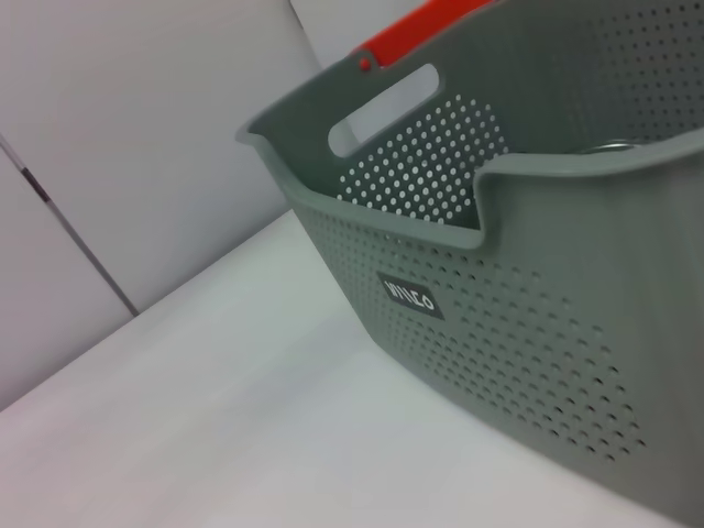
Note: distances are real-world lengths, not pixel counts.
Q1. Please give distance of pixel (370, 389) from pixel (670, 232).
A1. 32 cm

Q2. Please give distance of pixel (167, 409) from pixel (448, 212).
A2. 30 cm

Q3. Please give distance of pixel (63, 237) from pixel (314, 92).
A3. 45 cm

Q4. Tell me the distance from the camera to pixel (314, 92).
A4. 49 cm

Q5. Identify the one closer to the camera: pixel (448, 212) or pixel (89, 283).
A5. pixel (448, 212)

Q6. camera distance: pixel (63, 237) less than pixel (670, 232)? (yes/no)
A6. no

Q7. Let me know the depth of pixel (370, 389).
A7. 48 cm

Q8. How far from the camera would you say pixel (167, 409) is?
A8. 60 cm

